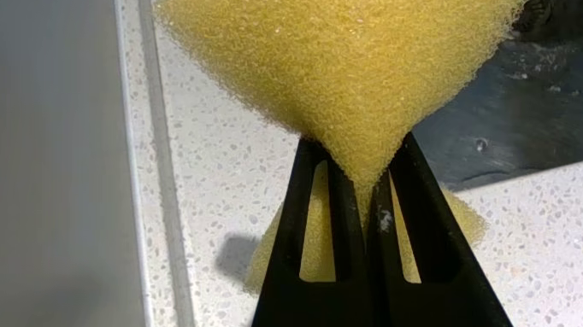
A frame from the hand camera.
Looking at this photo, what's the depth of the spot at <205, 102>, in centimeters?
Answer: 40.2 cm.
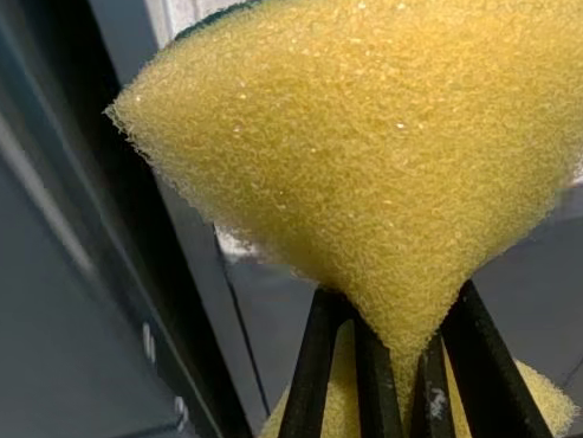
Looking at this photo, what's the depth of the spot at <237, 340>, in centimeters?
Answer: 49.2 cm.
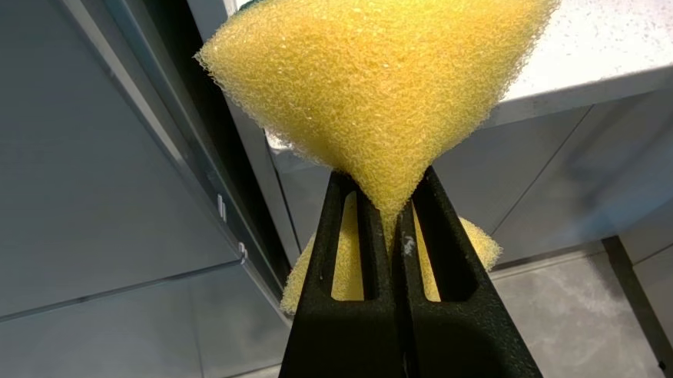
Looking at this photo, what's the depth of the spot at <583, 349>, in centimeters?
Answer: 105.4 cm.
